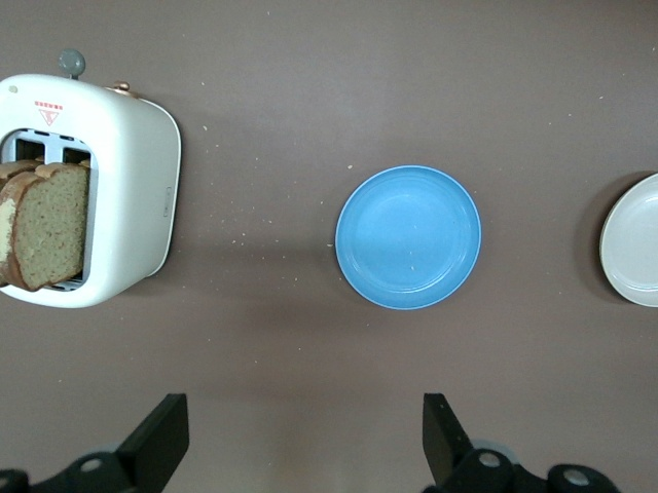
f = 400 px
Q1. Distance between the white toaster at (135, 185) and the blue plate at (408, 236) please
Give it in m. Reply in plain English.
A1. A straight line from the white toaster at (135, 185) to the blue plate at (408, 236) would be 0.344 meters long.

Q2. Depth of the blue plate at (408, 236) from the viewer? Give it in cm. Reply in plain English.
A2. In this image, the depth of the blue plate at (408, 236) is roughly 55.3 centimeters.

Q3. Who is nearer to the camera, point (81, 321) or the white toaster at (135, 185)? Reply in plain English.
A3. Looking at point (81, 321) and the white toaster at (135, 185), the camera sits closer to the white toaster at (135, 185).

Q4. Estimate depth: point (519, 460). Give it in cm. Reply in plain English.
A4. Point (519, 460) is at a depth of 64.5 centimeters.

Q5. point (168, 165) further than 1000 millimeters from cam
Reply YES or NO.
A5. NO

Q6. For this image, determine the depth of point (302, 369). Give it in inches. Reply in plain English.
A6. Point (302, 369) sits 23.5 inches from the camera.

